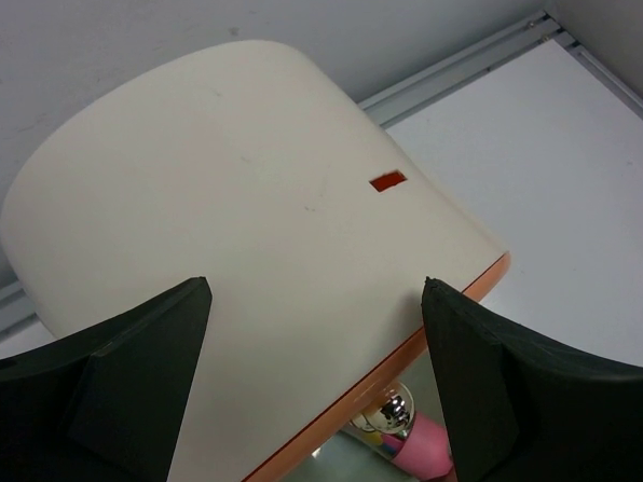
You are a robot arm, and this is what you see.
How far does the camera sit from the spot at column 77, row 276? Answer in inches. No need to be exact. 7 inches
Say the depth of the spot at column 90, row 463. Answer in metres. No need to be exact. 0.08 metres
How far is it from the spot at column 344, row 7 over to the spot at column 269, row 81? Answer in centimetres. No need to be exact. 24 centimetres
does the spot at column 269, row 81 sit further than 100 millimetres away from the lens yes
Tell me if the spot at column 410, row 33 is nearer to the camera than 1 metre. yes
